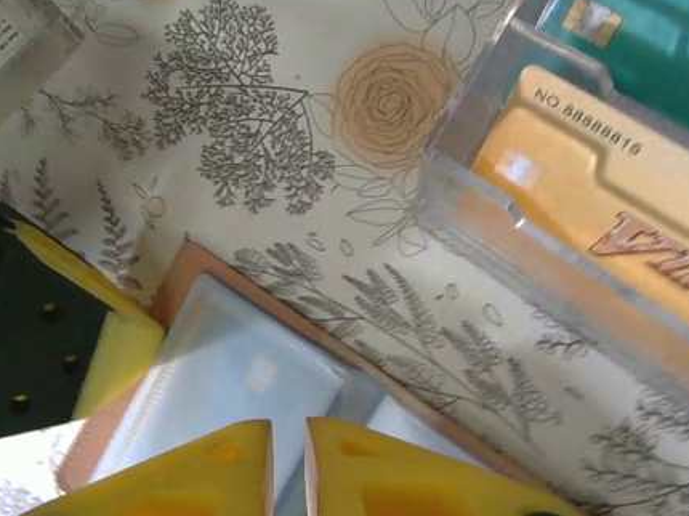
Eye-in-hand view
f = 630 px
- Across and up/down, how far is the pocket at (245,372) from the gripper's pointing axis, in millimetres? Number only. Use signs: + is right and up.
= (-12, -58)
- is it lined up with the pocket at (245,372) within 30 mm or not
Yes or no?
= no
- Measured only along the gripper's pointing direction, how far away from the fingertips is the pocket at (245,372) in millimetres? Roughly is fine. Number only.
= 88
